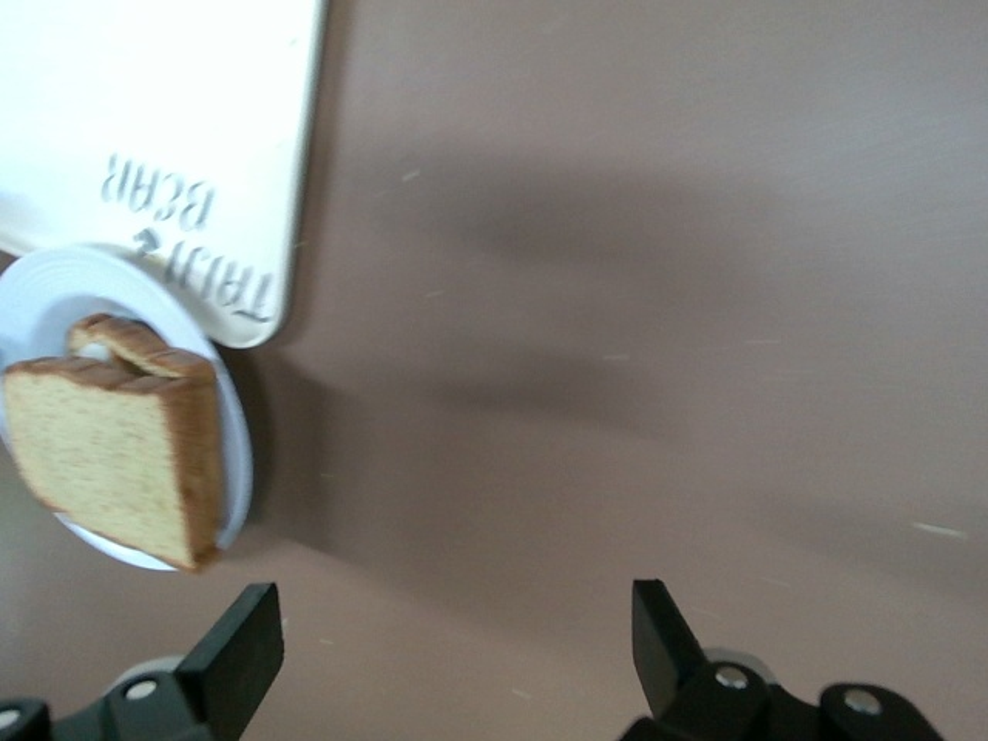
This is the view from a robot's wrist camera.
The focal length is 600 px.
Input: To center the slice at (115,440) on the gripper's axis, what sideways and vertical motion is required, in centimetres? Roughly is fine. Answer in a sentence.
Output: Slide 20 centimeters left and 0 centimeters up.
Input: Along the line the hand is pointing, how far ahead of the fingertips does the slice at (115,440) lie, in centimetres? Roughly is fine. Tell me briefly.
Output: Around 16 centimeters to go.
